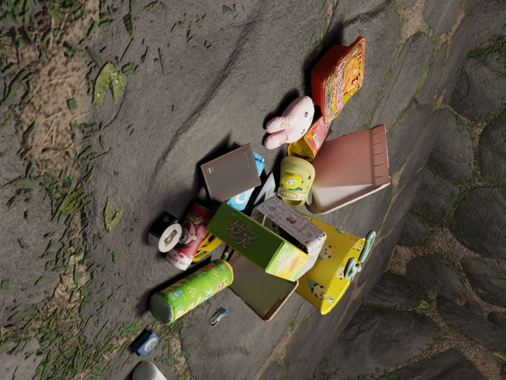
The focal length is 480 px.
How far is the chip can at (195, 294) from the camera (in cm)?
108.0
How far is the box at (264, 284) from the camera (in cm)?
119.1
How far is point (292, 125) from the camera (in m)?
1.110
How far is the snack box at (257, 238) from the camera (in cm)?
100.1
